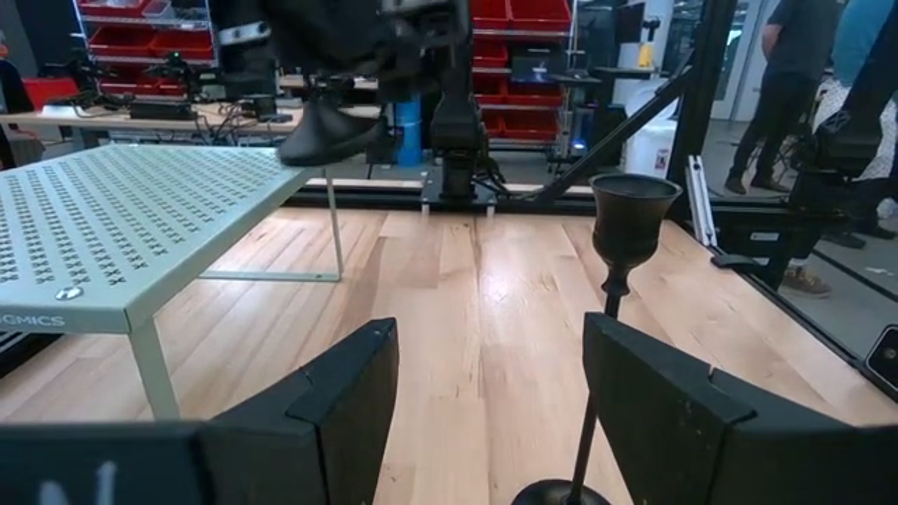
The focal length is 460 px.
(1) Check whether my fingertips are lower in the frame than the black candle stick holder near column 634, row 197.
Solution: yes
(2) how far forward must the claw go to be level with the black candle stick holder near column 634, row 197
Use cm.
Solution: 5.7 centimeters
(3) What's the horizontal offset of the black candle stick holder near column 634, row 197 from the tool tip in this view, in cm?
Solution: right by 5.2 centimeters
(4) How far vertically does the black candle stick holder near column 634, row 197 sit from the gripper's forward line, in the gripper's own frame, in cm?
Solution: up by 2.2 centimeters
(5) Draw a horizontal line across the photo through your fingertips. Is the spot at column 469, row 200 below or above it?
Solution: above
